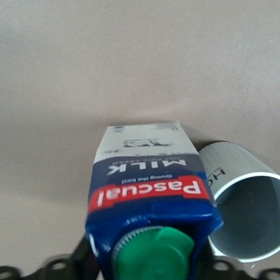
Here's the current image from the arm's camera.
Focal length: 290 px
Q: How far left/right must the TCP travel to sit in line with the cup at pixel (x=254, y=214), in metres? Round it.
A: Approximately 0.09 metres to the right.
Q: Approach-axis distance from fingertips to the cup at pixel (x=254, y=214), please. Report lengths in metres. Round it.
A: 0.11 metres from the fingertips.
Q: Along the hand's own axes, what displacement gets it to the carton at pixel (x=148, y=193), in metres? Round it.
A: The carton at pixel (x=148, y=193) is 0.00 metres to the right, 0.04 metres up and 0.02 metres back.
